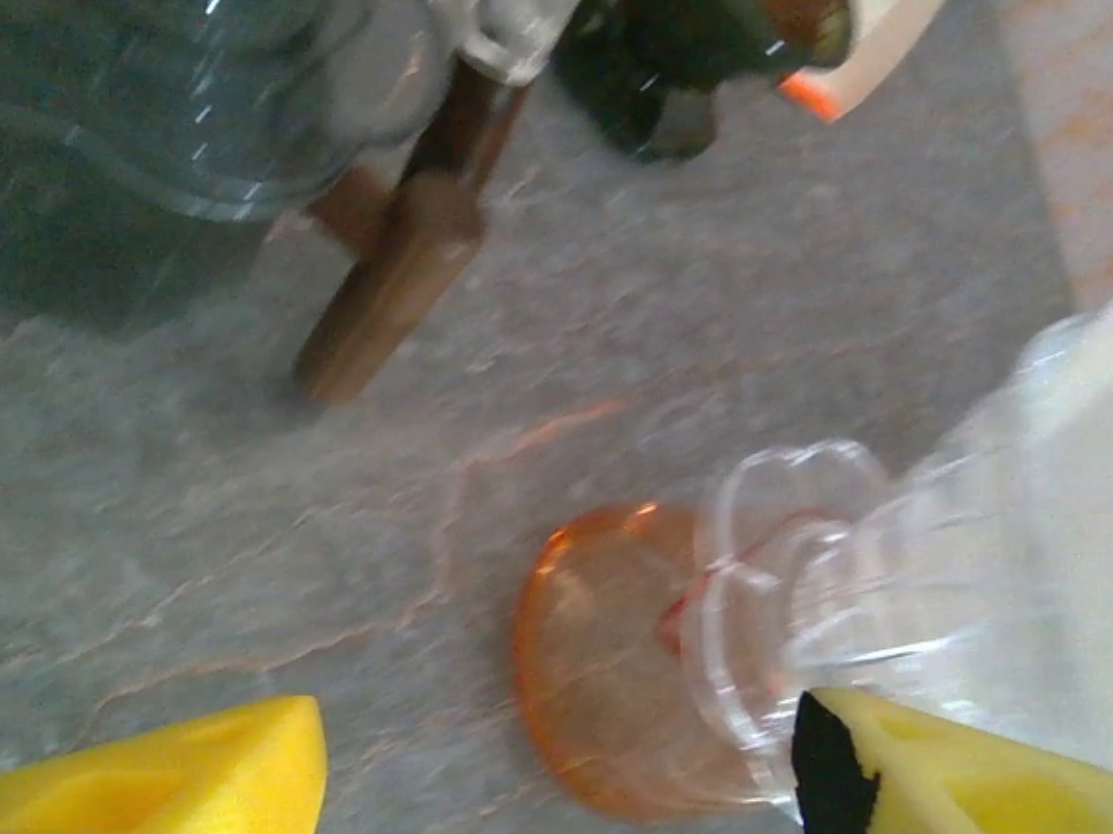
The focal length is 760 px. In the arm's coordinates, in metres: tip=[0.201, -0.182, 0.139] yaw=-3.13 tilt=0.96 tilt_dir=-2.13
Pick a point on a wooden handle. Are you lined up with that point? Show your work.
Wooden handle: at (431, 237)
Where the gripper would land if it went straight down: (252, 711)
Offset right in the picture ≈ -0.002 m
Offset up in the picture ≈ 0.090 m
Picture right, in the arm's axes = (cos(yaw), sin(yaw)) = (cos(-3.13), sin(-3.13)) = (-1.000, -0.012)
Picture up, in the arm's axes = (-sin(yaw), cos(yaw)) = (0.012, -1.000)
Move = offset right * picture right + offset up * picture up = -0.002 * (-1.000, -0.012) + 0.090 * (0.012, -1.000) = (0.003, -0.090) m
Goal = tip + move = (0.201, -0.182) + (0.003, -0.090) = (0.204, -0.272) m
Length of the move = sqrt(0.003^2 + (-0.090)^2) = 0.090 m
Lined up (within 0.02 m)? 0.090 >= 0.02, so no
